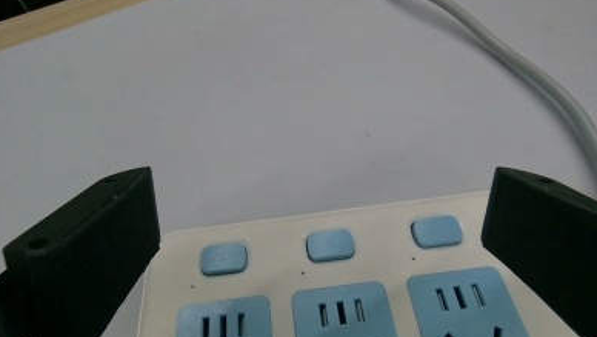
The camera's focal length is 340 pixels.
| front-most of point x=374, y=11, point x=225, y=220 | point x=225, y=220 |
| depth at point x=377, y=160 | 7.4 inches |
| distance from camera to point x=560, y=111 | 7.7 inches |
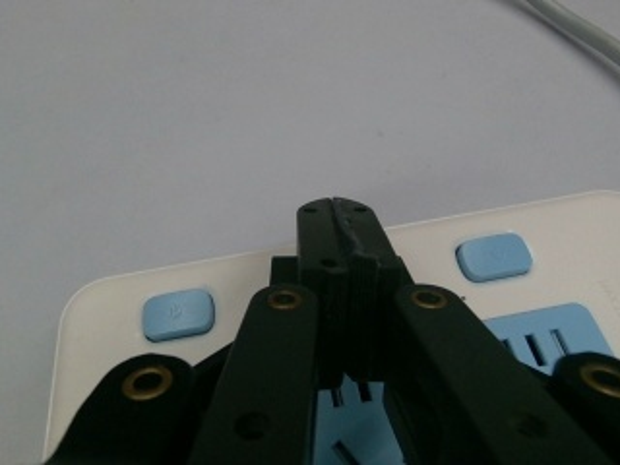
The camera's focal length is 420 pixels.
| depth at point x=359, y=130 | 7.0 inches |
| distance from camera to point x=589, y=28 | 7.5 inches |
